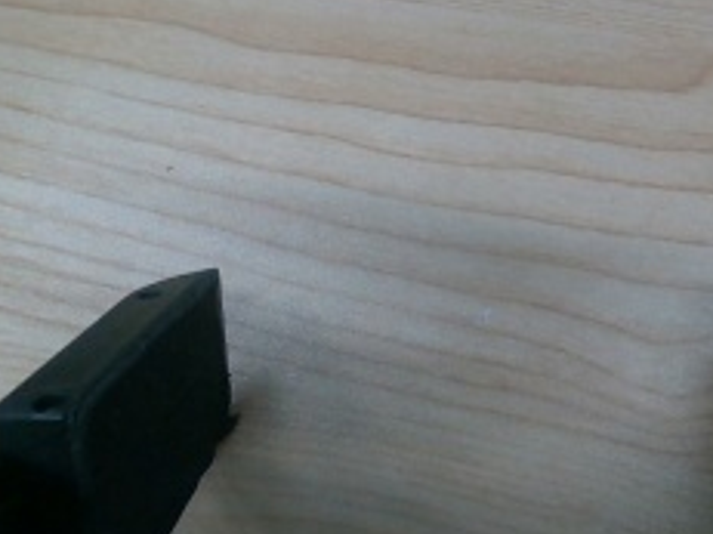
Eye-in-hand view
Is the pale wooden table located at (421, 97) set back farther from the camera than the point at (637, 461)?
yes
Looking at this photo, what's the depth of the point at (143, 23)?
14.6 cm
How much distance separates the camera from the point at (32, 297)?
11.6 cm
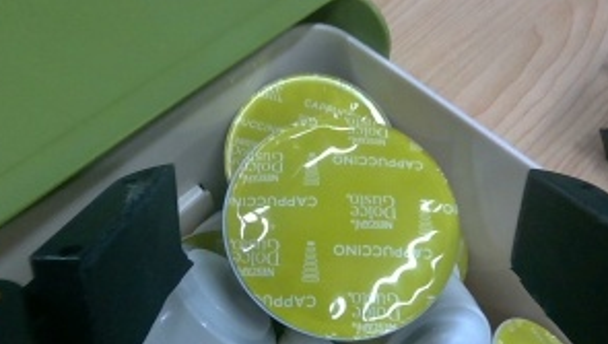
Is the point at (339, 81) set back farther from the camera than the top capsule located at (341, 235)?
yes
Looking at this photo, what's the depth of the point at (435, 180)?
10.6 cm
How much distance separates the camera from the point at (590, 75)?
30.2 cm
